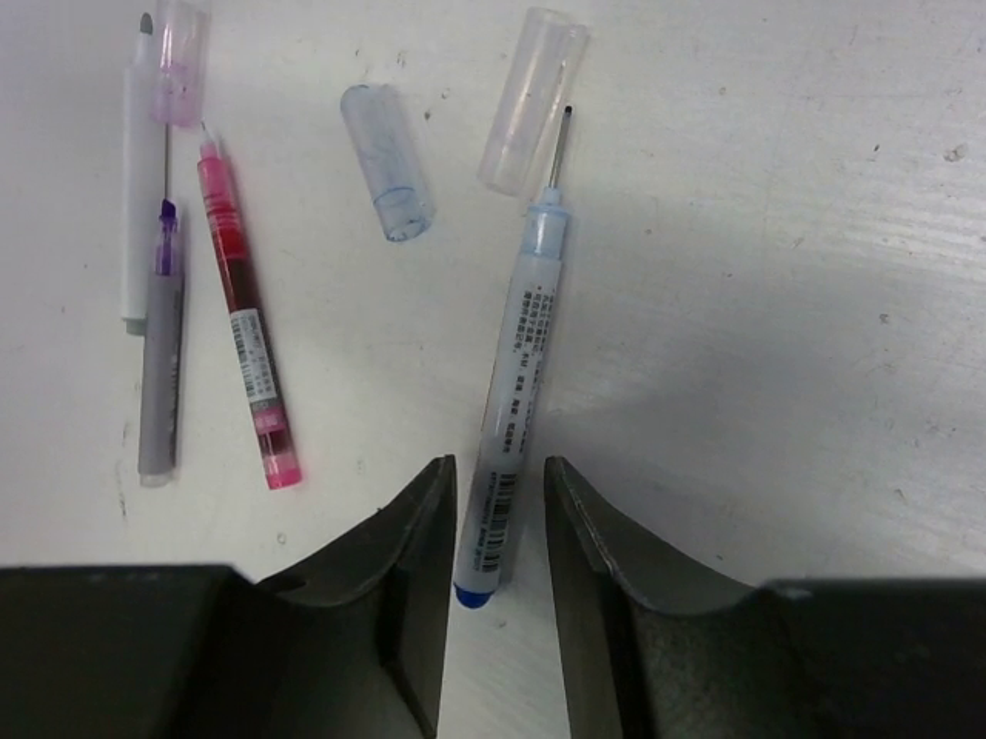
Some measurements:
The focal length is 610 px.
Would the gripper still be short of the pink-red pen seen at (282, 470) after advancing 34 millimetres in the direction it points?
No.
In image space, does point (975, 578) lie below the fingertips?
Yes.
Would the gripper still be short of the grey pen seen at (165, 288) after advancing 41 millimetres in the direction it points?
Yes.
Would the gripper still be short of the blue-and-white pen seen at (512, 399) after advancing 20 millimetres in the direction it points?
No.
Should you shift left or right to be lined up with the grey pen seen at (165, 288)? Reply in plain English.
To line up with the grey pen seen at (165, 288), the gripper must shift left.
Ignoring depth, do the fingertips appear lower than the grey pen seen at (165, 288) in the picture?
Yes.
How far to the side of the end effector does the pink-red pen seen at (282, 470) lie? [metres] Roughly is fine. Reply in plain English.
The lateral offset of the pink-red pen seen at (282, 470) from the gripper fingertips is 0.07 metres to the left.
